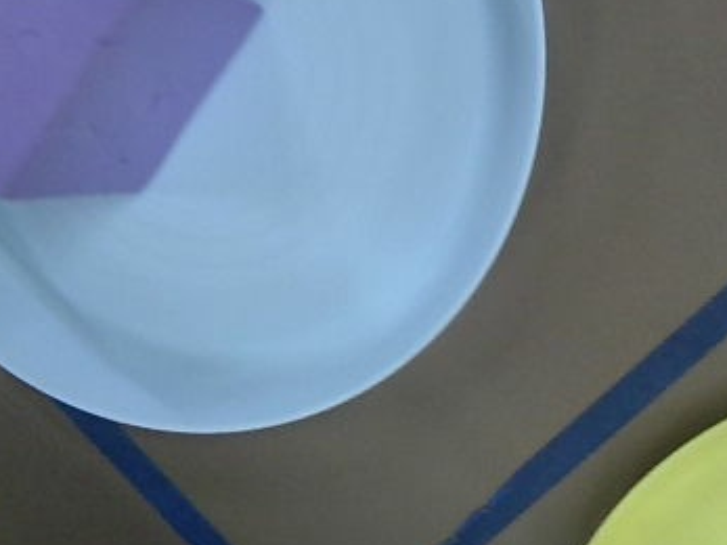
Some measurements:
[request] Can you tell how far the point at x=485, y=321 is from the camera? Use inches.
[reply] about 10.1 inches
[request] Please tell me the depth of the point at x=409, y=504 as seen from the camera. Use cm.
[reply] about 26.9 centimetres
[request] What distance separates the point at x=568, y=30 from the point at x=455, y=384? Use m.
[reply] about 0.097 metres
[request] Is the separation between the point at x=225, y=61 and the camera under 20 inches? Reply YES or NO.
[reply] YES
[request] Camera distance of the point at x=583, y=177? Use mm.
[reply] about 245 millimetres
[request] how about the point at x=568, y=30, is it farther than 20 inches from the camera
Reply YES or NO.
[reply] NO
